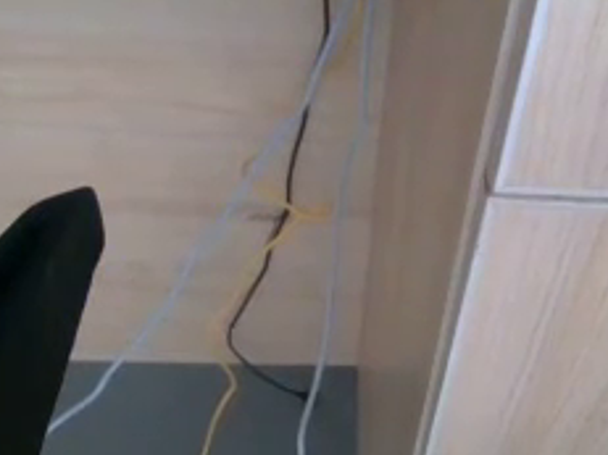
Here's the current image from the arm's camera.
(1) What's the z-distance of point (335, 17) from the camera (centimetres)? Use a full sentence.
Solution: In this image, the depth of point (335, 17) is roughly 85.8cm.
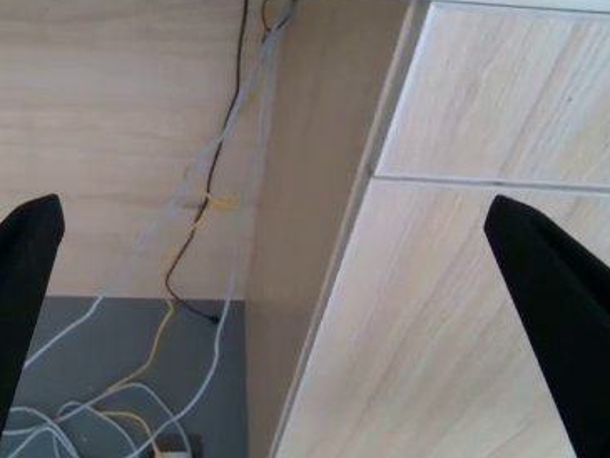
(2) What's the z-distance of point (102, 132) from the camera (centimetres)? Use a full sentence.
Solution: In this image, the depth of point (102, 132) is roughly 93.6cm.
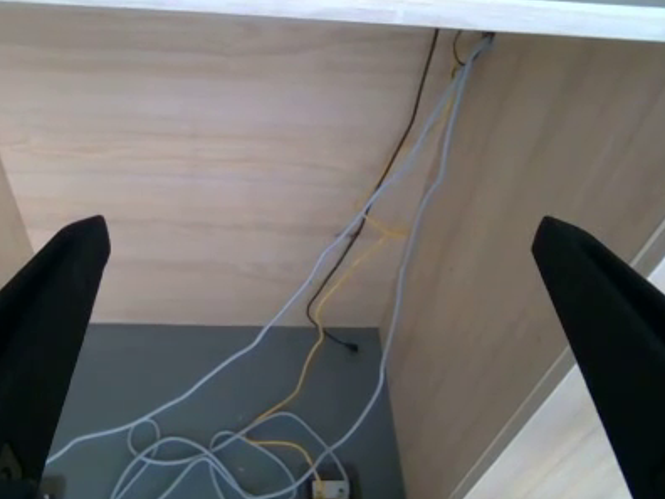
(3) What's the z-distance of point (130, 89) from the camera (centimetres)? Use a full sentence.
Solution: In this image, the depth of point (130, 89) is roughly 84.8cm.
